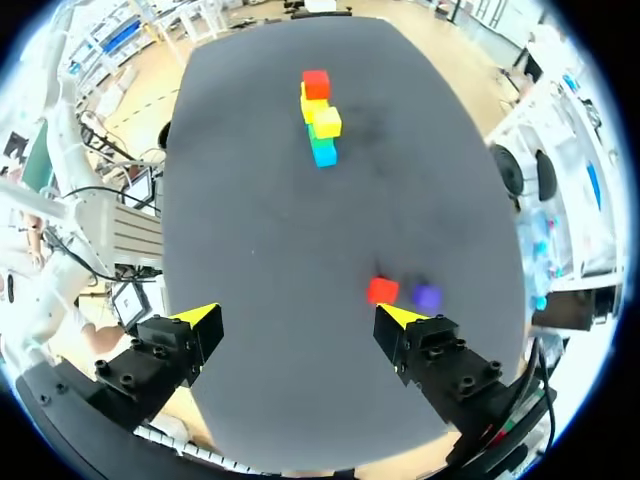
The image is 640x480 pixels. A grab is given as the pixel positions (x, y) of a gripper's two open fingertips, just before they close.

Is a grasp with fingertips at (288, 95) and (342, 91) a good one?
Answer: Yes

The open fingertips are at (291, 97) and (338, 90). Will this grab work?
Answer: Yes

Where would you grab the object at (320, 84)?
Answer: [[288, 100], [342, 90]]

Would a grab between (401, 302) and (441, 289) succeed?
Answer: Yes

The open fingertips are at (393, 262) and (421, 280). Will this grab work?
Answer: No

